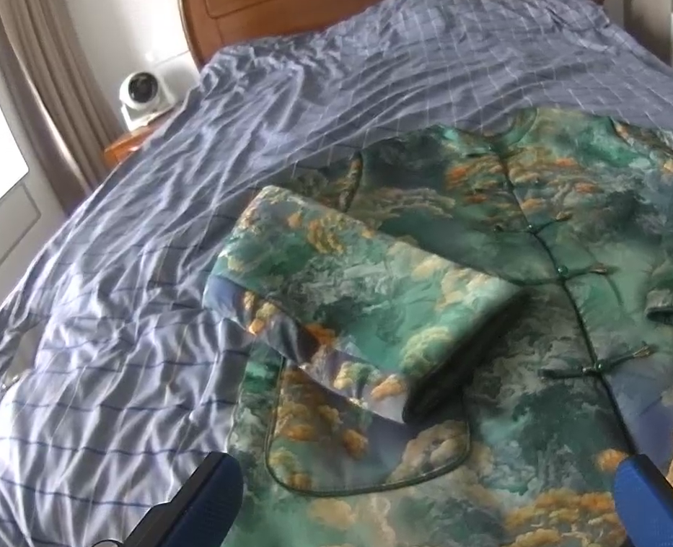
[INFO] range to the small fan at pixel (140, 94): 2029mm.
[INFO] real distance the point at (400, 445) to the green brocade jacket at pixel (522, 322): 130mm.
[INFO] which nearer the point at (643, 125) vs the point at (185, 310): The point at (185, 310).
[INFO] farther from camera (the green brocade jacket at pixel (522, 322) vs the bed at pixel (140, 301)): The bed.
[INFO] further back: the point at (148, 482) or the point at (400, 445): The point at (148, 482).
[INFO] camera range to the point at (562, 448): 223mm.
